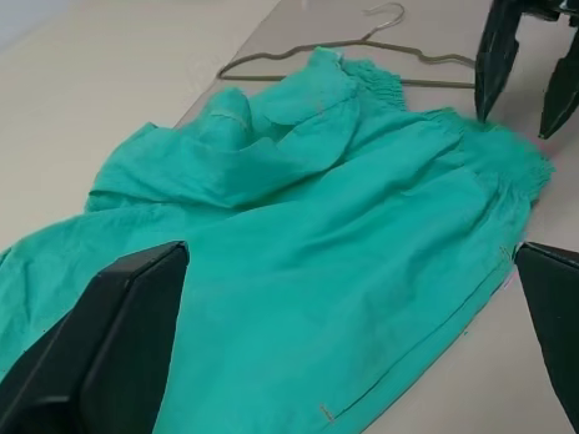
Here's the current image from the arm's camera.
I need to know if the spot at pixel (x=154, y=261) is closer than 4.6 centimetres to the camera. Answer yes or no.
No
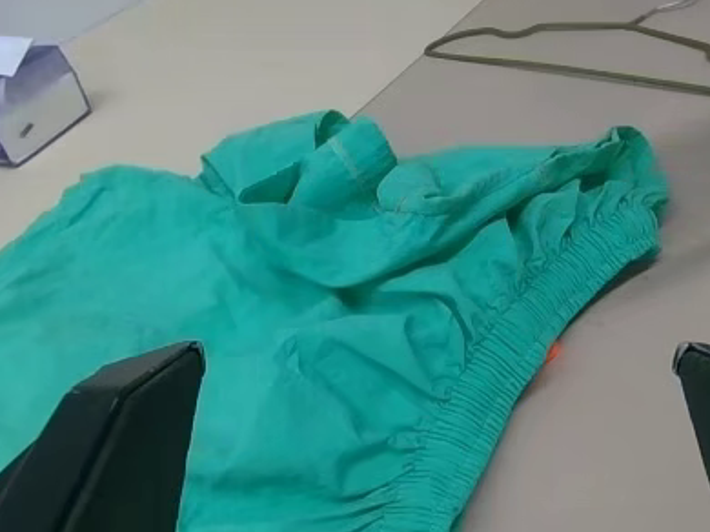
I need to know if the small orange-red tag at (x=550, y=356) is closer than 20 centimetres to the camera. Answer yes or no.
No
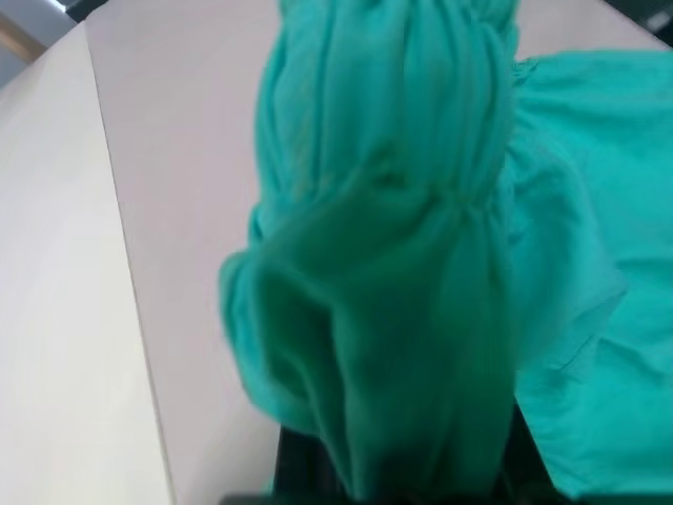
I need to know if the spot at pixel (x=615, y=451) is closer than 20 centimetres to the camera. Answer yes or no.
Yes
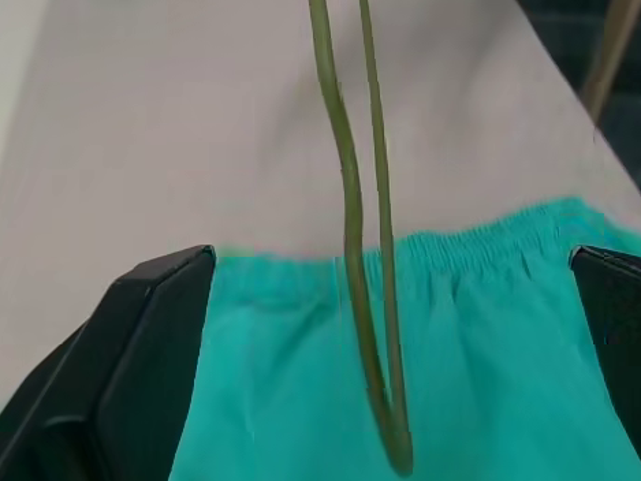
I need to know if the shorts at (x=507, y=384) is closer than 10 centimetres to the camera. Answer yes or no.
No
